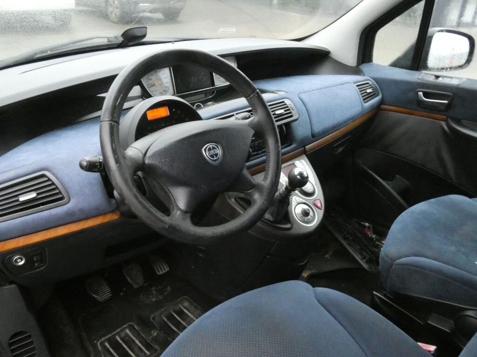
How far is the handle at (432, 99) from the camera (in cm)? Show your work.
Opposite edges: (416, 97), (451, 102)
True size ≈ 13.4 cm
Apparent size = √((451 - 416)² + (102 - 97)²) = 35 px
Focal length ≈ 430 px
Depth = focal length × true size / apparent size = 430 × 13.4 / 35 = 164.6 cm
